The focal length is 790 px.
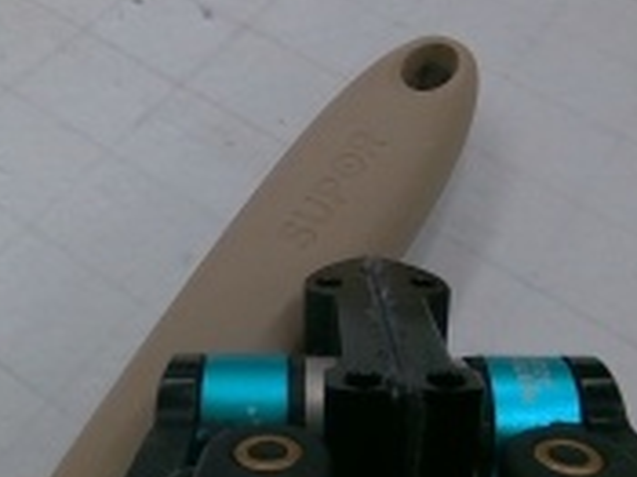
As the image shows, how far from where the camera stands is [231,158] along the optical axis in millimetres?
137

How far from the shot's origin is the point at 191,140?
13.9 centimetres

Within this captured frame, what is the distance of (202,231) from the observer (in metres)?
0.128

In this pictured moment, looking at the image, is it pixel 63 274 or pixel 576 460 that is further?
pixel 63 274

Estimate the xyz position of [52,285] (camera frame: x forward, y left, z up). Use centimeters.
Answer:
(12.0, 4.1, -0.7)

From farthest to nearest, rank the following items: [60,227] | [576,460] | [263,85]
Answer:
[263,85]
[60,227]
[576,460]

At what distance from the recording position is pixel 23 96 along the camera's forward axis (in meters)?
0.141

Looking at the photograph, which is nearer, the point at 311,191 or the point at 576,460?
the point at 576,460

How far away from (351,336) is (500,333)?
48mm

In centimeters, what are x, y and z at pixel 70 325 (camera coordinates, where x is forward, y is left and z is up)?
(11.6, 3.7, -1.3)

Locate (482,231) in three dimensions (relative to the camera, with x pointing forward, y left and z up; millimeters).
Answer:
(134, -27, 1)

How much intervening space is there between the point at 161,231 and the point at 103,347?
22 mm

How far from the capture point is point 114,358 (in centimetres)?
11.4

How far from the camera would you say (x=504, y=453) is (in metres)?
0.070

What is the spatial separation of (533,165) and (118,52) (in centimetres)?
7.9

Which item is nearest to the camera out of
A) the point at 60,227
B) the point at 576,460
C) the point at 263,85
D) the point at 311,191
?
the point at 576,460

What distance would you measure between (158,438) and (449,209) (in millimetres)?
75

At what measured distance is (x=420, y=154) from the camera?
0.361 feet

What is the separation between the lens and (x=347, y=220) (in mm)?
103

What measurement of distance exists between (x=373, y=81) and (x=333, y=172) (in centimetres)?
2.2

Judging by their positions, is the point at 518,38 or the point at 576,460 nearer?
the point at 576,460

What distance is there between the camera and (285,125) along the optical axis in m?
0.143
